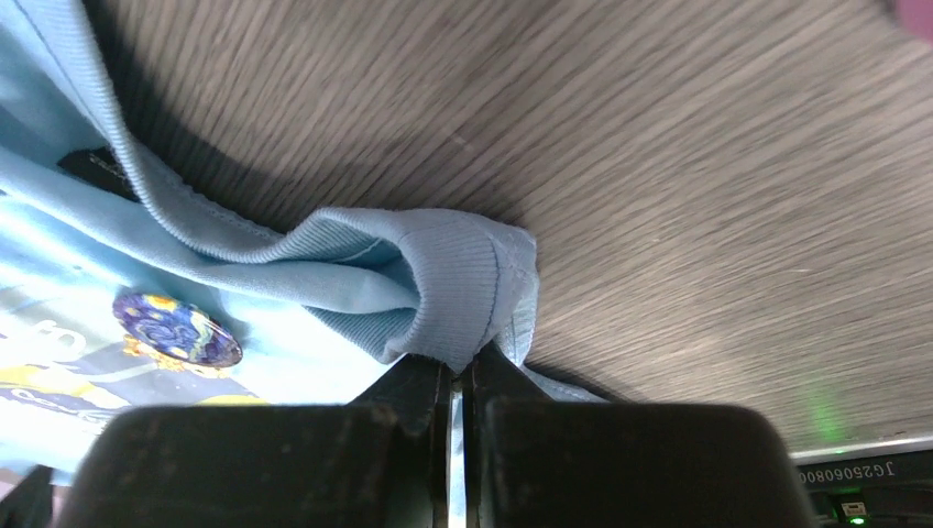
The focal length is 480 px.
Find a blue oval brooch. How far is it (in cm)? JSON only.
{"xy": [169, 329], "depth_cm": 17.9}
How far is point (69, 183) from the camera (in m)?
0.122
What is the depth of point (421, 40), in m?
0.086
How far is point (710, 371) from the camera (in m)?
0.150
